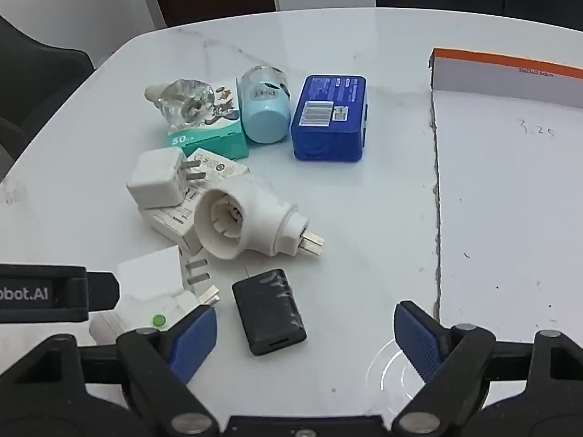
The span of the white charger at (238,214) from edge to edge is 0.044 meters.
The span of the white charger at (238,214) along its longest direction is 0.072 meters.
From where the picture was taken, the orange-rimmed white tray is about 0.253 meters away.
The width across the blue box at (330,115) works out to 0.061 meters.
Seen from the camera, of the white charger at (238,214) and the blue box at (330,115) the further one is the blue box.
